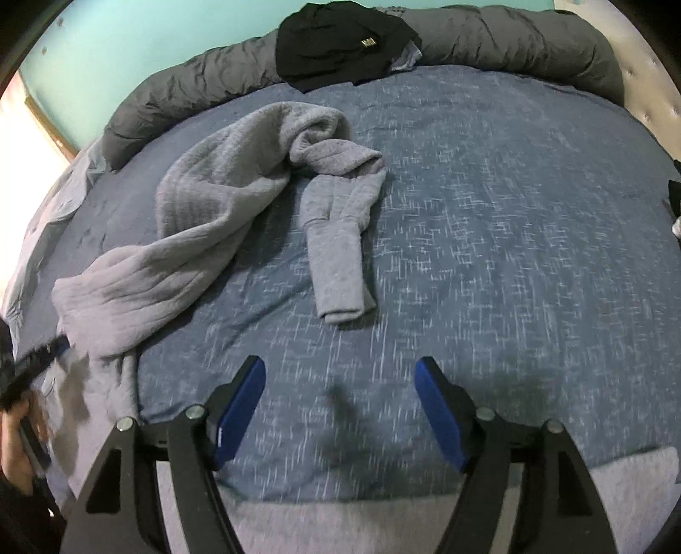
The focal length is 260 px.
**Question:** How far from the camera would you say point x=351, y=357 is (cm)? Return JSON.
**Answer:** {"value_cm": 18.5}

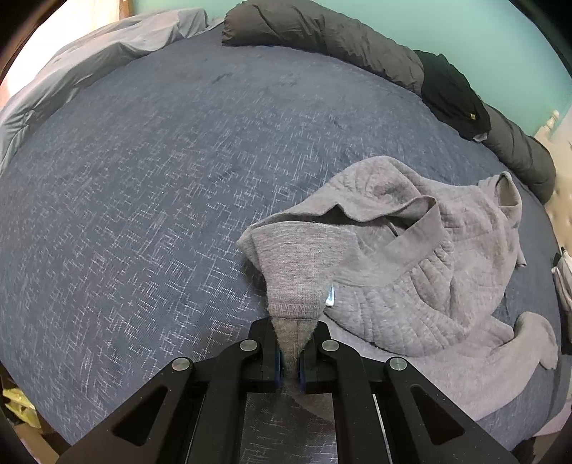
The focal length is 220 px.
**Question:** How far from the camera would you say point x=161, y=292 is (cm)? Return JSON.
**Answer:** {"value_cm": 15.1}

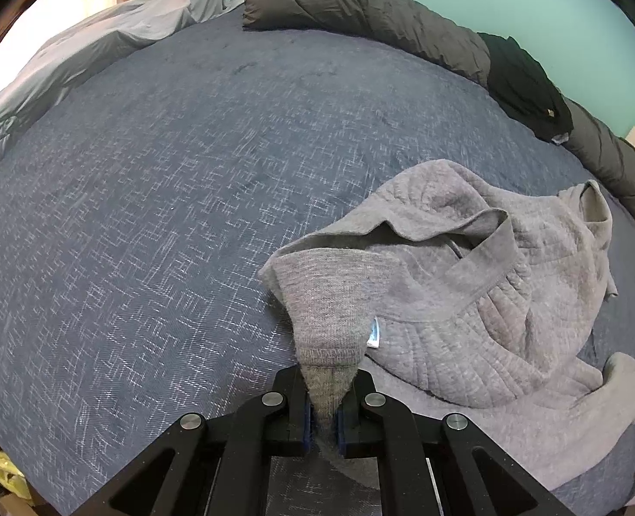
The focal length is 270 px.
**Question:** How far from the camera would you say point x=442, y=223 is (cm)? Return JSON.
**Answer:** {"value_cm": 21.1}

